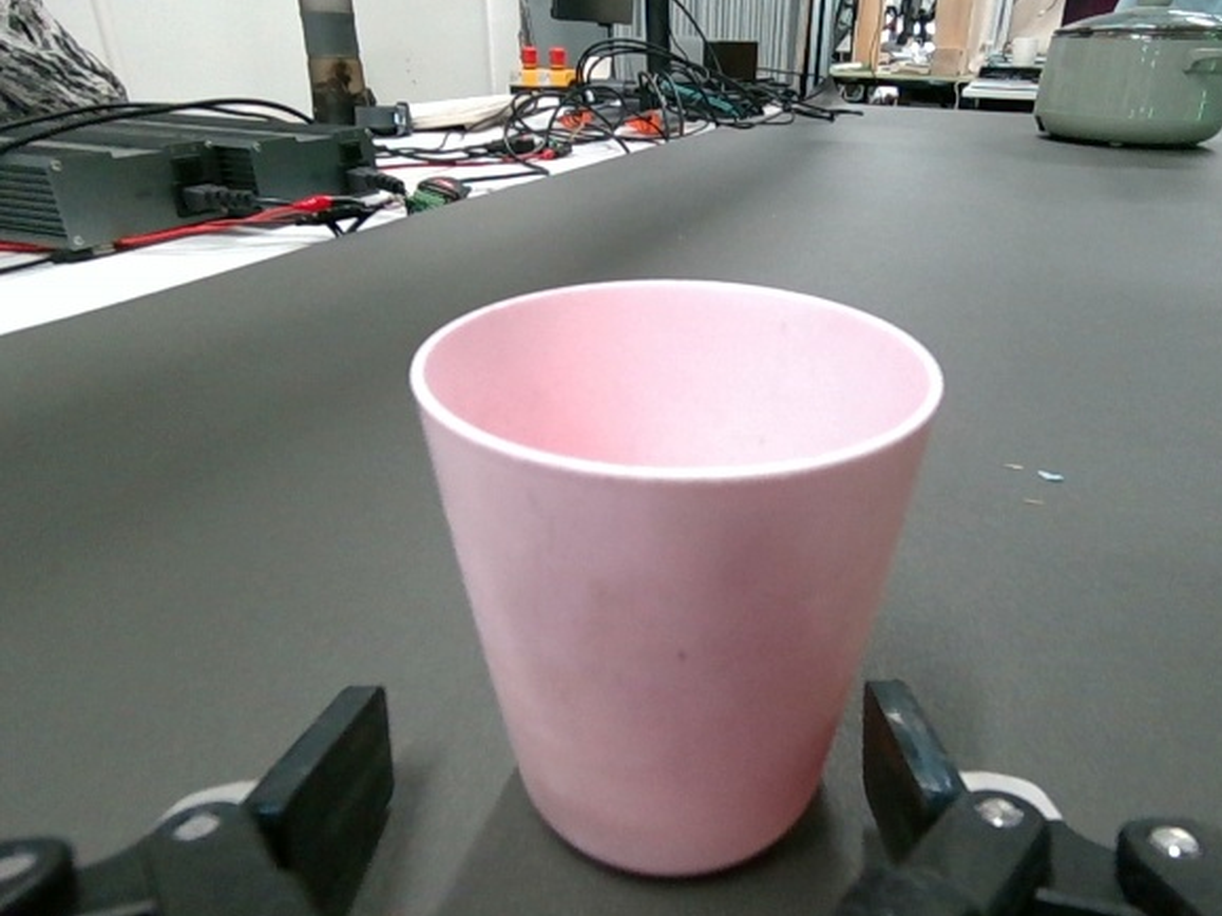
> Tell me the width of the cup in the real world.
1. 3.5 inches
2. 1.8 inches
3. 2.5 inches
3
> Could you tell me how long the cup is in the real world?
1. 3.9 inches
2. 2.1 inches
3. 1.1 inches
1
